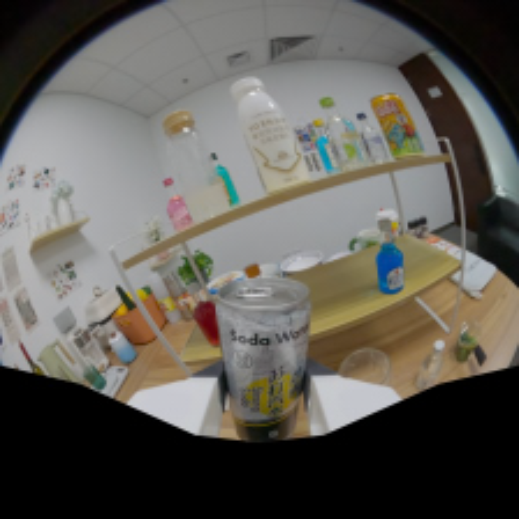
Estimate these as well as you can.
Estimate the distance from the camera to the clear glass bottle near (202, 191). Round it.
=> About 20 centimetres.
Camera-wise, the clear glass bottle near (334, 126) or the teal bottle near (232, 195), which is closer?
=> The clear glass bottle.
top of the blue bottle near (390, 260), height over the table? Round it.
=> About 22 centimetres.
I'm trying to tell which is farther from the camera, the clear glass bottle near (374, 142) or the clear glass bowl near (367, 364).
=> The clear glass bottle.
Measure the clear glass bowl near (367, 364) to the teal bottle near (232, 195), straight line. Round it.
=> About 31 centimetres.
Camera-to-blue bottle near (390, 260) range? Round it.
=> About 22 centimetres.
